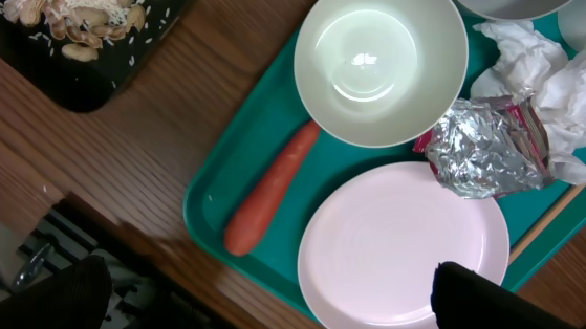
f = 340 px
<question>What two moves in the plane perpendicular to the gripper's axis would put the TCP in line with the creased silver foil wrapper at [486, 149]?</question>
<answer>Go 15.8 centimetres right and 3.4 centimetres down.</answer>
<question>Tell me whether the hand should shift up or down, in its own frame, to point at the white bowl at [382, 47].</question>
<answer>Move up.</answer>
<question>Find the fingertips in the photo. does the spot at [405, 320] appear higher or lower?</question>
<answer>In the photo, the spot at [405, 320] appears lower than the fingertips.</answer>
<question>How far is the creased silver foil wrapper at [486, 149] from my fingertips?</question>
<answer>Around 22.4 centimetres, I'd say.</answer>
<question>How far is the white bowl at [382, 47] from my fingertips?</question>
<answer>Around 23.1 centimetres, I'd say.</answer>
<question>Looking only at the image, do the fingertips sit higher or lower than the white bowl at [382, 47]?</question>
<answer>In the image, the fingertips appear lower than the white bowl at [382, 47].</answer>
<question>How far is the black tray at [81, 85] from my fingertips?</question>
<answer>Around 25.9 centimetres, I'd say.</answer>
